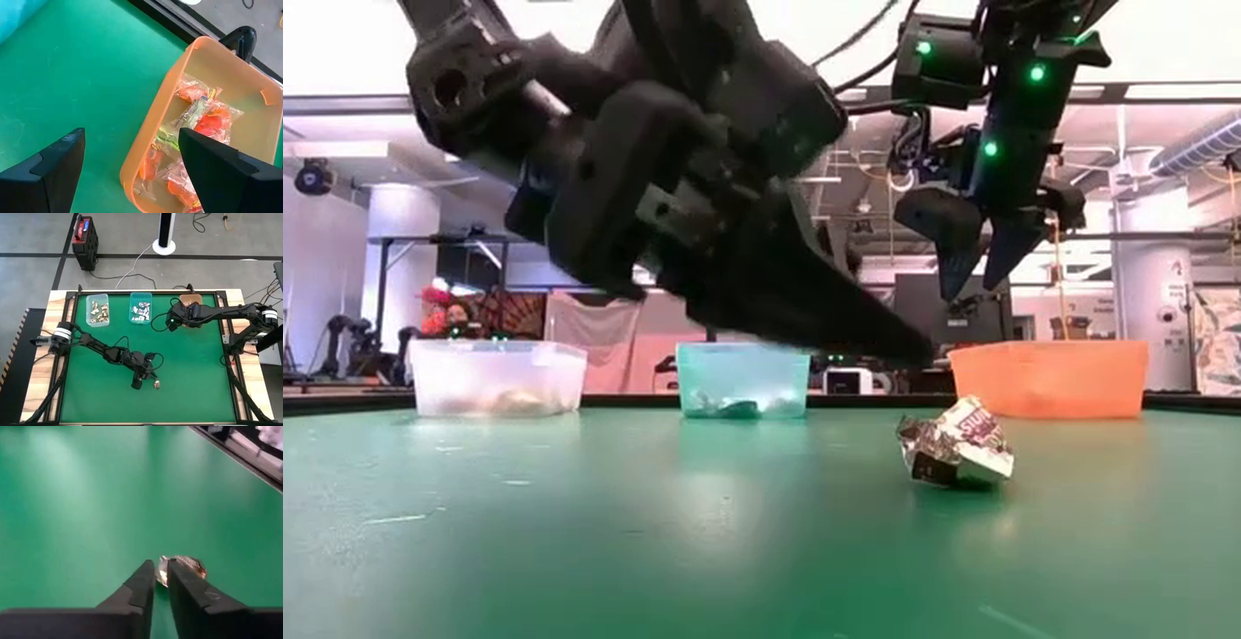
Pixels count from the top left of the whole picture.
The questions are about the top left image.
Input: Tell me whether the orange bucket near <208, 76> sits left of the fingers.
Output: No.
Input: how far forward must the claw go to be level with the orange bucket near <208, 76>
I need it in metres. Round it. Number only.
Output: 0.15
